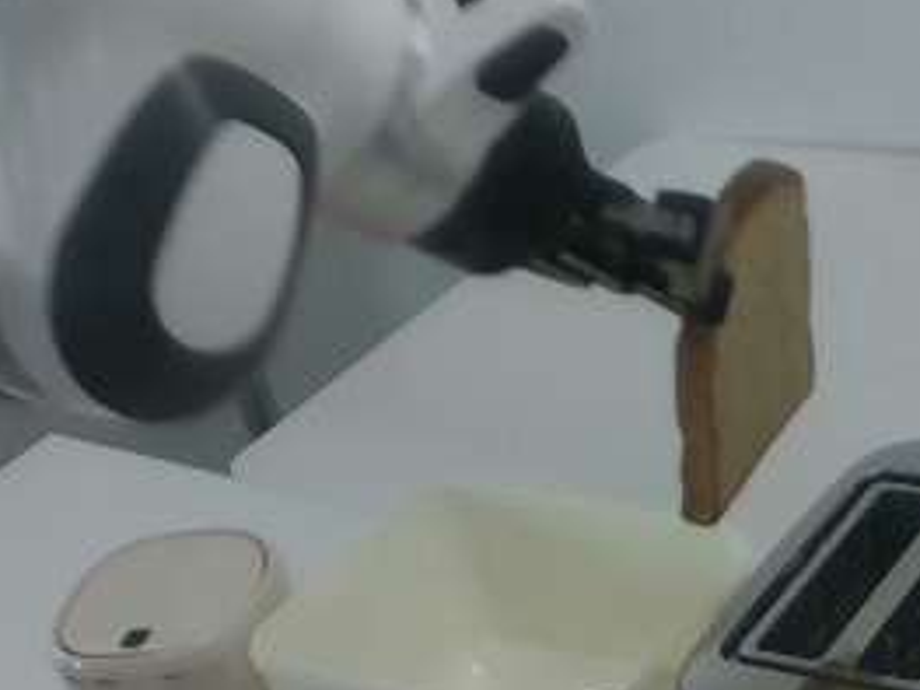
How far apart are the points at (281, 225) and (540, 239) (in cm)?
14.3
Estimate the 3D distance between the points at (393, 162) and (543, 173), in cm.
7.1
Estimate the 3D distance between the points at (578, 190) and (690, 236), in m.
0.046
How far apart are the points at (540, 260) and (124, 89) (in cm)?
23.5
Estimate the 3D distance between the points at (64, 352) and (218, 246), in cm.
5.6
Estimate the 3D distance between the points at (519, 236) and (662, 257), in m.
0.058
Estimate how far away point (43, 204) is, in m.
0.628
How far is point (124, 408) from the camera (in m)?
0.654
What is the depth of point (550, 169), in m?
0.765
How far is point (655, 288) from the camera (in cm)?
85.0
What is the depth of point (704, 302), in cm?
87.7
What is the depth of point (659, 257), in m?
0.802
